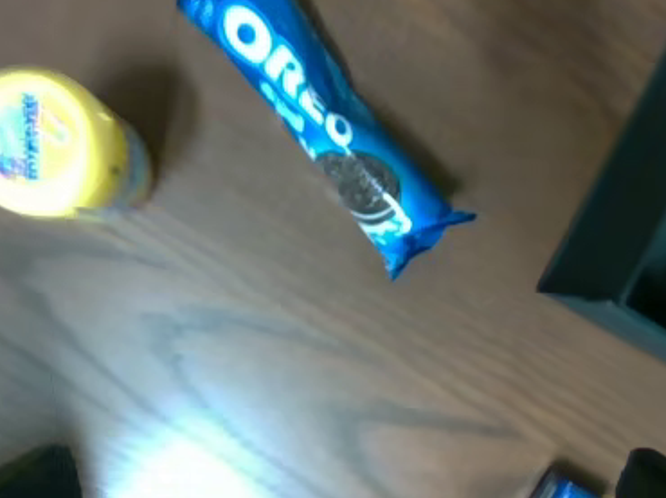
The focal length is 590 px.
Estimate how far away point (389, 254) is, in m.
0.30
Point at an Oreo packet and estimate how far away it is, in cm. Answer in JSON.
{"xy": [236, 0], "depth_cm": 27.2}
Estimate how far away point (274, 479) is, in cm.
32.5
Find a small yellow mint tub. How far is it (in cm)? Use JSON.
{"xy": [47, 153], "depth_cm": 21.9}
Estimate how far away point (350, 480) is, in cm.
32.9
